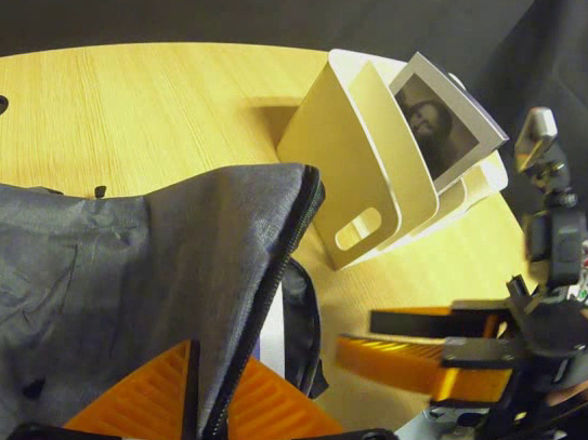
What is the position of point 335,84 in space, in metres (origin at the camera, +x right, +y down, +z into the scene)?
(0.057, -0.180, 0.385)

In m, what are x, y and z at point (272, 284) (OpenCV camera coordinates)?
(-0.007, 0.025, 0.115)

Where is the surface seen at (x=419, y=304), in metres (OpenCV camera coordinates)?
(0.199, 0.143, 0.497)

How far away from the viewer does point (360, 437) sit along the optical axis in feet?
0.234

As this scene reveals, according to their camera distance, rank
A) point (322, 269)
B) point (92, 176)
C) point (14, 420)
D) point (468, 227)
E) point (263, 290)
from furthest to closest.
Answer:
point (468, 227) → point (322, 269) → point (92, 176) → point (14, 420) → point (263, 290)

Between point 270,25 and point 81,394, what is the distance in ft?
2.508

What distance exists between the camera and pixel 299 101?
618mm

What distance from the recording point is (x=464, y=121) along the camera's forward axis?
376 mm

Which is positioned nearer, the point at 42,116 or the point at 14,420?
the point at 14,420

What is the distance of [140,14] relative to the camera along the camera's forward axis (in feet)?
1.477

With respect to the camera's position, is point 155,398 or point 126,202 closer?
point 155,398

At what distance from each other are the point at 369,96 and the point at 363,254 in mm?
243

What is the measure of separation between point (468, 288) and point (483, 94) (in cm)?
125.0

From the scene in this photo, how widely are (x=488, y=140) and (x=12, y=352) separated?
0.551m

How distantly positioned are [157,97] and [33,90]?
0.664 ft

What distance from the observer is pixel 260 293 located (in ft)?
0.371

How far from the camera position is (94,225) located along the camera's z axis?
11.86 inches

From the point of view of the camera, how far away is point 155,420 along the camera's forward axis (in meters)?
0.078

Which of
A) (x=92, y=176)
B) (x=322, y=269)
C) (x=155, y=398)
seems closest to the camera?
(x=155, y=398)

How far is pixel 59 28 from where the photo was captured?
388mm

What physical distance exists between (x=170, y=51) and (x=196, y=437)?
670 millimetres

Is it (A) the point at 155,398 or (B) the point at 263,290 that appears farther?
(B) the point at 263,290

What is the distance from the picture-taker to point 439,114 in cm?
40.3
